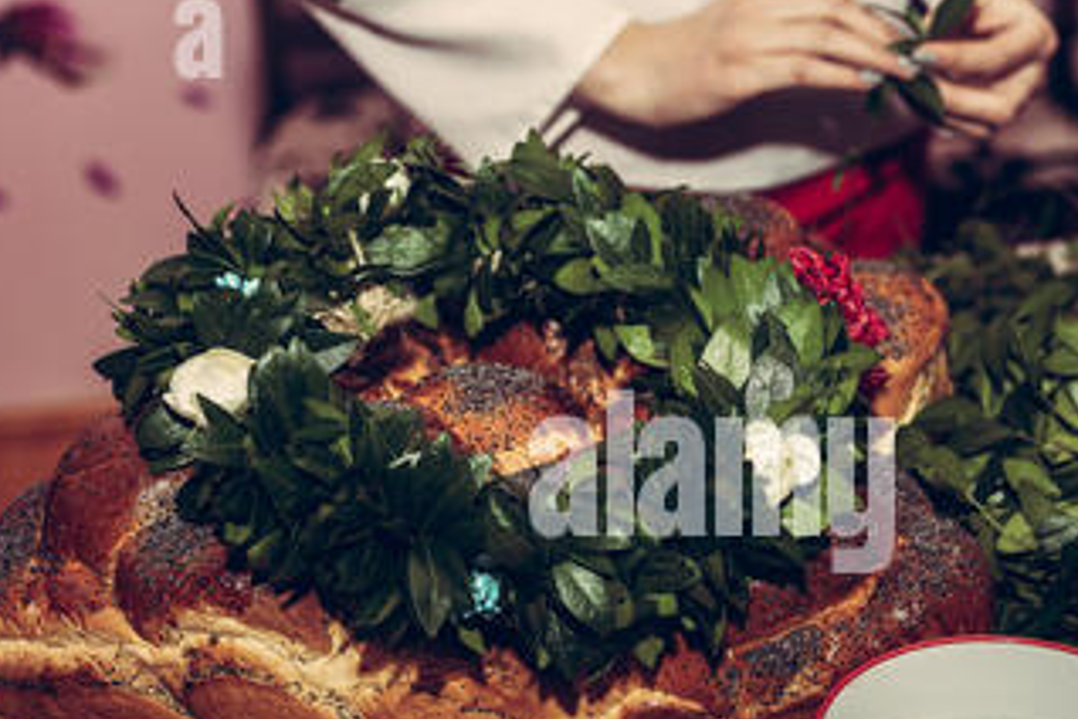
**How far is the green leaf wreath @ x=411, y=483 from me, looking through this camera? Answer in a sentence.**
Relative to the camera, the green leaf wreath @ x=411, y=483 sits at a depth of 772 mm.

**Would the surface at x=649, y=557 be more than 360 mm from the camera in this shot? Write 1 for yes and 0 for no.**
1

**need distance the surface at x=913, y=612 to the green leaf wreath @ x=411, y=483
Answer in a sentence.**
The green leaf wreath @ x=411, y=483 lies at a distance from the surface at x=913, y=612 of about 200 mm.

